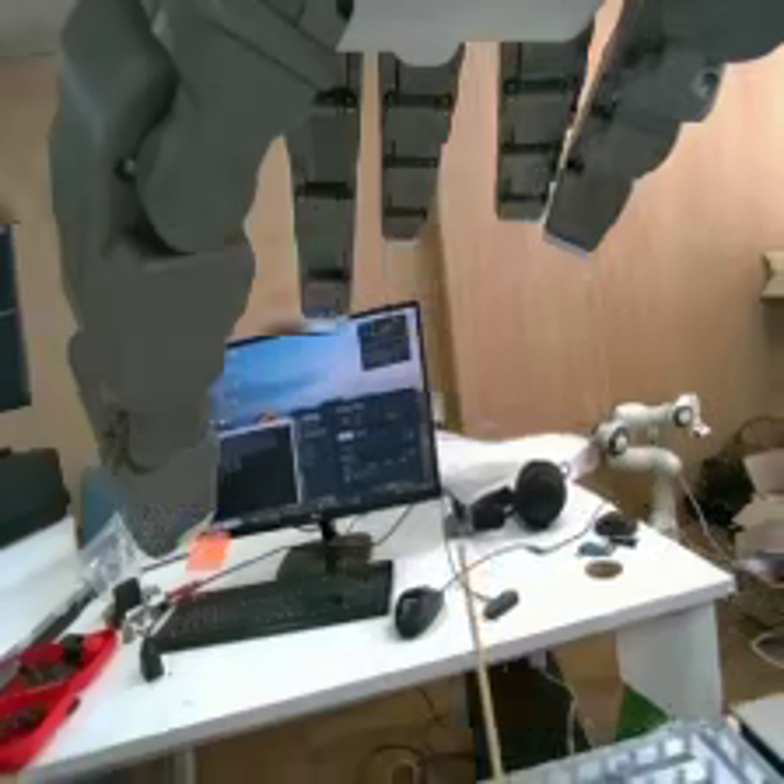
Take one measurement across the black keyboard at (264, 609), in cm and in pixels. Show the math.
Real span ≈ 43.1 cm
Edge pixels: (161, 628), (391, 587)
Span in the image = sqrt((391 - 161)^2 + (628 - 587)^2) = 234 px
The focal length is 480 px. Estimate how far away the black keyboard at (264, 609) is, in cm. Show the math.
Depth = focal length * real span / span in the image = 480 * 43.1 / 234 = 88.4 cm
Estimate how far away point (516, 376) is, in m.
2.561
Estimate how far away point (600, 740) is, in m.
1.523
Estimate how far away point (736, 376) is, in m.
2.773
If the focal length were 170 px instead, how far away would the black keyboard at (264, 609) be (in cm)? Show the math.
Depth = focal length * real span / span in the image = 170 * 43.1 / 234 = 31.3 cm
